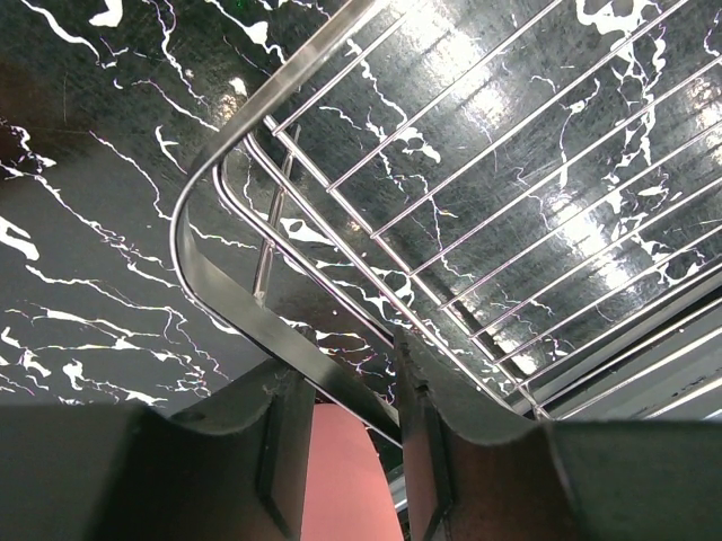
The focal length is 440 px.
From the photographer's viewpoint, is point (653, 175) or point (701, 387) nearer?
point (653, 175)

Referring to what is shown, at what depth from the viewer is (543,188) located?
217 mm

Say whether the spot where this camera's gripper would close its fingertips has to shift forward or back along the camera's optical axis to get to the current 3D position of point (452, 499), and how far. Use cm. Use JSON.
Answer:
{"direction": "back", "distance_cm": 9.0}

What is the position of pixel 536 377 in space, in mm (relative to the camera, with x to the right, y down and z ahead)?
(119, 70, 301)

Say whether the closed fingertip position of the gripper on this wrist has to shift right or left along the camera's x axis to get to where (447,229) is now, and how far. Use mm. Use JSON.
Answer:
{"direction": "right", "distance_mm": 45}

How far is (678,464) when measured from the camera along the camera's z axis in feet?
0.103

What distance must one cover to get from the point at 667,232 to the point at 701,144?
5.0 cm

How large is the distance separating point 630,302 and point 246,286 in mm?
233

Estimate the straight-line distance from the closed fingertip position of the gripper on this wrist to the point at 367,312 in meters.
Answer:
0.096

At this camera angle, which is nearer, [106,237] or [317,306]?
[106,237]

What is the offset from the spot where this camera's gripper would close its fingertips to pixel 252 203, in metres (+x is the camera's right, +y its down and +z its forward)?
(-0.048, -0.052, 0.050)

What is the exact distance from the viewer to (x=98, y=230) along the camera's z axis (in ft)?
0.640

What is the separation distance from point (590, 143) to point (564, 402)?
20.0 centimetres

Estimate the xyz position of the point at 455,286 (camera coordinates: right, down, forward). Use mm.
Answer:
(51, 7, 245)

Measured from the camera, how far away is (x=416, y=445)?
0.264 feet

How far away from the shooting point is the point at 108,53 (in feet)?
0.518

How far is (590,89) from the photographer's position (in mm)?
192

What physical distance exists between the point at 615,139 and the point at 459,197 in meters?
0.079

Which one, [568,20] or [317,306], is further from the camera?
[317,306]

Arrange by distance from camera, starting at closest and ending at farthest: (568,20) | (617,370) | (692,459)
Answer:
(692,459), (568,20), (617,370)

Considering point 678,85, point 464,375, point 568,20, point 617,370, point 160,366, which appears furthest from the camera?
point 617,370

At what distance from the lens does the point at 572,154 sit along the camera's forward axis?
0.686 feet

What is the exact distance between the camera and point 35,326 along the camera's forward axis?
218 mm

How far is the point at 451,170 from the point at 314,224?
69 millimetres

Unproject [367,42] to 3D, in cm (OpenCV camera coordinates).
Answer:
(0.2, -9.0, 16.9)

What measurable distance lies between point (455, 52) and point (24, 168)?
0.590 ft

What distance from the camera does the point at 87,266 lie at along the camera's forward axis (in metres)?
0.204
